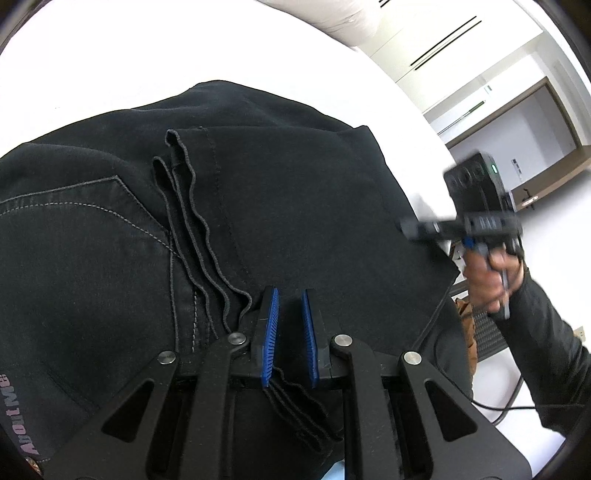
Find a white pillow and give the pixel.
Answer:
(332, 18)

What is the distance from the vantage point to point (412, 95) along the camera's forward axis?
168.3 centimetres

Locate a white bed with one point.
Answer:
[110,55]

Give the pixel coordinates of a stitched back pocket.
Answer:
[85,229]

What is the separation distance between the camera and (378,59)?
1580 mm
